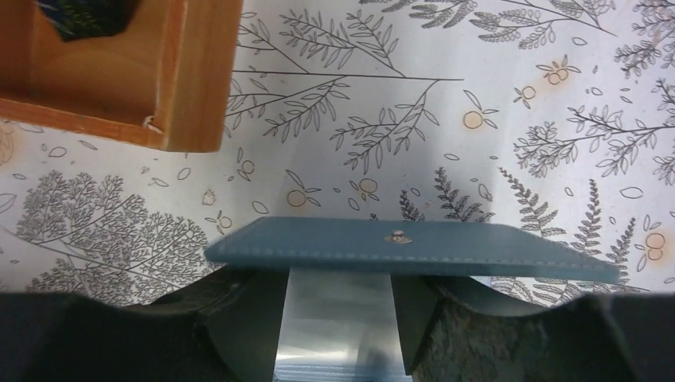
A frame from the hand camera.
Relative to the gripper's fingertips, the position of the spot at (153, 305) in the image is lower.
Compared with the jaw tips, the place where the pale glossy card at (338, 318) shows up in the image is lower.
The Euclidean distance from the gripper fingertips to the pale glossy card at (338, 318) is 1.7 in.
